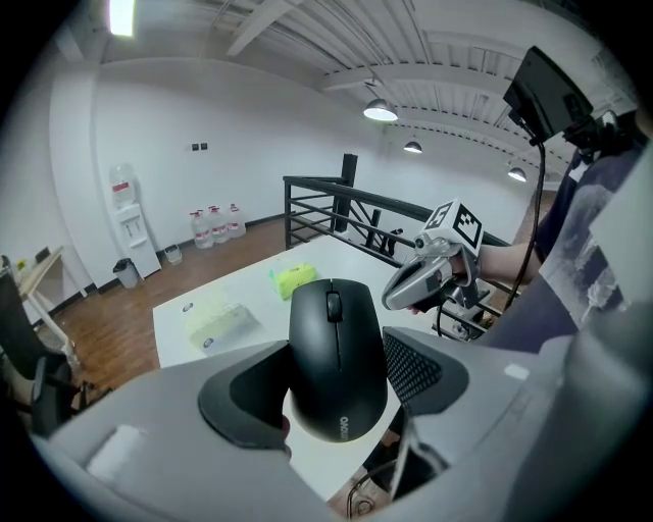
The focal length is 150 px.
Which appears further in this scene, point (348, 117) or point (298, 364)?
point (348, 117)

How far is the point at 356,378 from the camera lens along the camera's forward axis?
0.08 metres

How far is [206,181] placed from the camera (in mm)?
1704

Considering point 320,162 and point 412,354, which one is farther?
point 320,162

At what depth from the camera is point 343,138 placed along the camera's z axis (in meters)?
3.15

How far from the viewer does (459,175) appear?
3140mm

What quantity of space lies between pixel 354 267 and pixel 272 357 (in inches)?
21.83

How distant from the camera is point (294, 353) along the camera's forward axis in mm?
95

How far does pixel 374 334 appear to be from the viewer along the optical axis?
0.10 metres

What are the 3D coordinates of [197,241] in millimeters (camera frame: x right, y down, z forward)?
(-1900, -235, 1801)

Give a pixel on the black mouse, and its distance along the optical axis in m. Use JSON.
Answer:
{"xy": [336, 357], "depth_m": 0.088}

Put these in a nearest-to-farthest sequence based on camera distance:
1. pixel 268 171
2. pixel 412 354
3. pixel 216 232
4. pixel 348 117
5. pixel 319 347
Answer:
pixel 412 354 < pixel 319 347 < pixel 216 232 < pixel 268 171 < pixel 348 117

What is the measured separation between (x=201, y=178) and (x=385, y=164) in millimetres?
4718

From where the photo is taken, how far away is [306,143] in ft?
8.50

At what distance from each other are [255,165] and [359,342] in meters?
2.84

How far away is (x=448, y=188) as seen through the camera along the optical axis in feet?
11.19

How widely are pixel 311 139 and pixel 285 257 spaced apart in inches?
122.07

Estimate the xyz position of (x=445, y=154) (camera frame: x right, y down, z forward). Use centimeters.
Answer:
(313.7, -283.0, 317.6)
